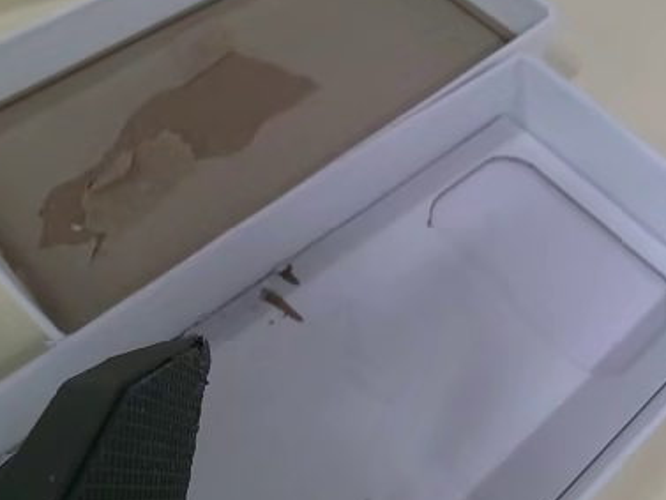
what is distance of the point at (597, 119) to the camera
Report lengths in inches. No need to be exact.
8 inches
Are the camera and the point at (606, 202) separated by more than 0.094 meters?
Yep
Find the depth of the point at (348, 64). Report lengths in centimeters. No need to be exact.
23 centimeters
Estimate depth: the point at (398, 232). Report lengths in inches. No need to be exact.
8 inches
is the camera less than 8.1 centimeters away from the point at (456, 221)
Nope
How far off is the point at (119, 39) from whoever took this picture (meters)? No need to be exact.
0.23 meters
